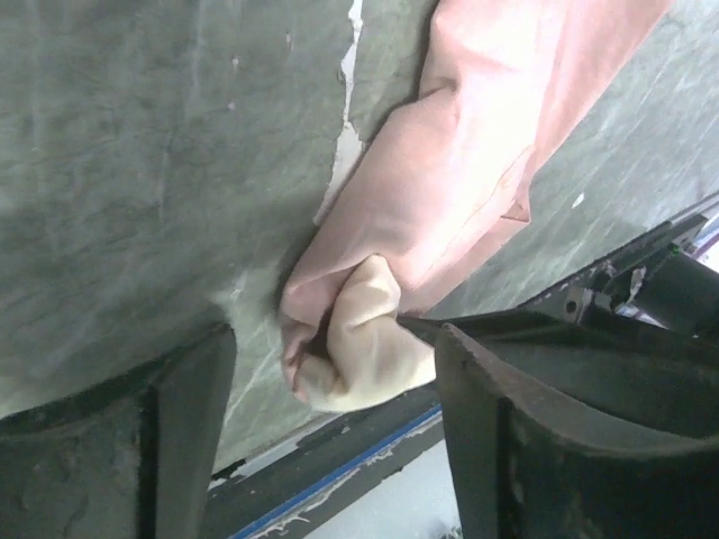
nearer the camera, the surface at column 539, row 146 or the surface at column 192, row 432	surface at column 192, row 432
nearer the camera, the surface at column 329, row 221 or the surface at column 709, row 484	surface at column 709, row 484
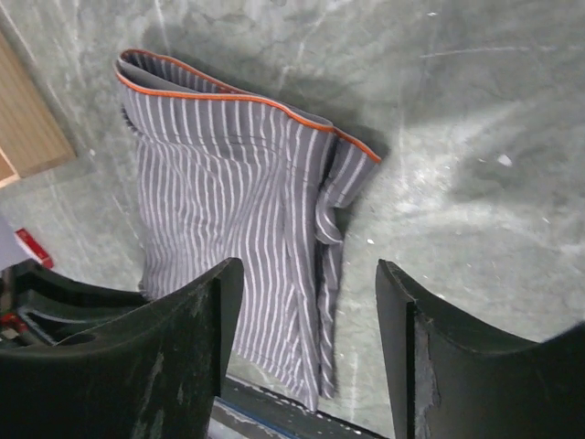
nearer the camera, the surface at column 399, row 283 or the surface at column 478, row 130	surface at column 399, row 283
nearer the camera, the surface at column 422, row 256 or the surface at column 366, row 273	surface at column 422, row 256
